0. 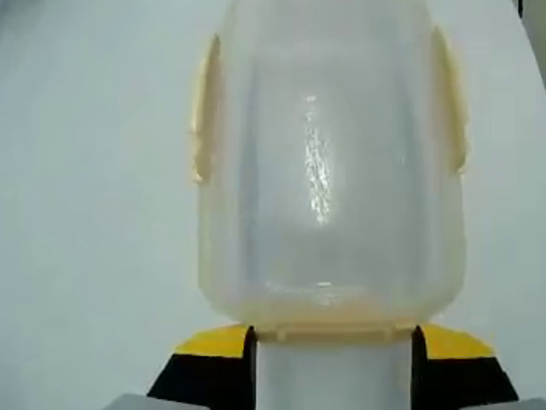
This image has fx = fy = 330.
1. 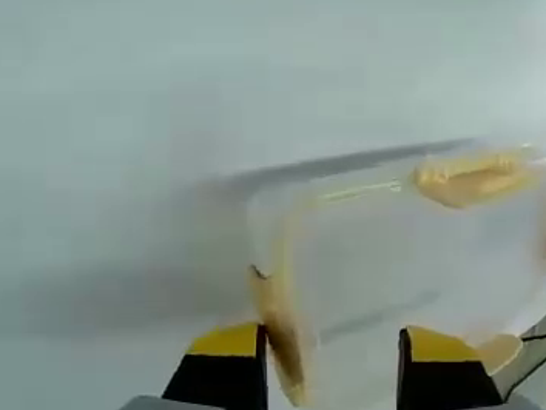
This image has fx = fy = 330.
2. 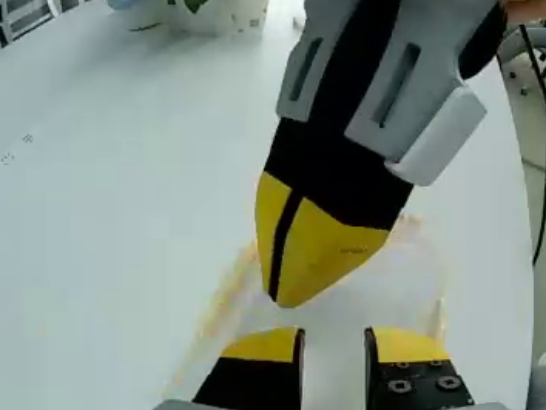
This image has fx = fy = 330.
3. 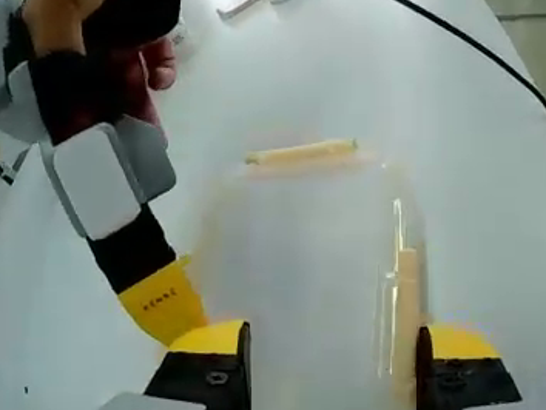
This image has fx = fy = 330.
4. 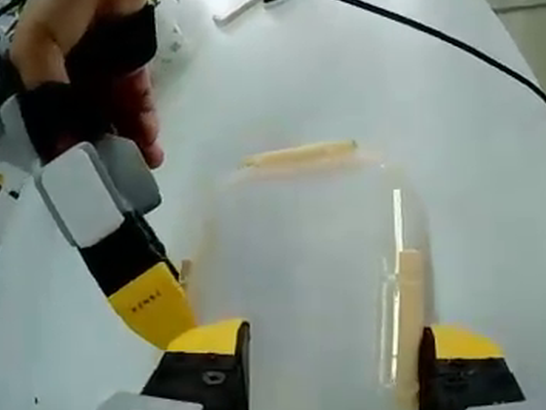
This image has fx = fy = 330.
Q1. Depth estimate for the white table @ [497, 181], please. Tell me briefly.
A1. That's 17.5 centimetres.

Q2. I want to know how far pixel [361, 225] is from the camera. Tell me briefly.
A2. Somewhere near 21.3 centimetres.

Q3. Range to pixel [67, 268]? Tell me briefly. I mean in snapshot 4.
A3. That's 41.6 centimetres.

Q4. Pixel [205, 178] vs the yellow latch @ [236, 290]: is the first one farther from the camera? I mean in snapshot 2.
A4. Yep.

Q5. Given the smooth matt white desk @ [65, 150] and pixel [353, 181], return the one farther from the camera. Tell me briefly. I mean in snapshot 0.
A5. That would be the smooth matt white desk @ [65, 150].

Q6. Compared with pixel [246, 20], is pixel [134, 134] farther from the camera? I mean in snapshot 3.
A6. Nope.

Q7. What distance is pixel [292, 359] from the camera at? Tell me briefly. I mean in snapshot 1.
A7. Looks like 11.6 centimetres.

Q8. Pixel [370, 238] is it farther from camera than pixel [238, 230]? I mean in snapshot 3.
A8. Nope.

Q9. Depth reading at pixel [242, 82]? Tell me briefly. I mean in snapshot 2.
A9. Approximately 42.2 centimetres.

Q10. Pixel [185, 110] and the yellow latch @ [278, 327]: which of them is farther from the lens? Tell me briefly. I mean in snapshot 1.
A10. Pixel [185, 110] is farther.

